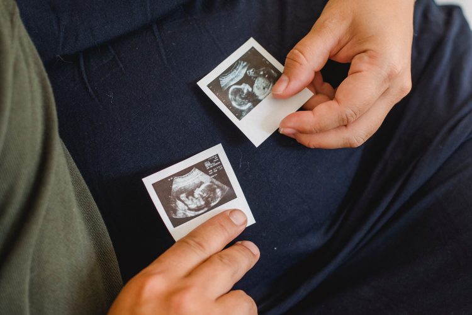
**Question:** depth from camera for the ultrasound photo @ (194, 190)
Give it in cm. Digits only.
**Answer:** 36.2

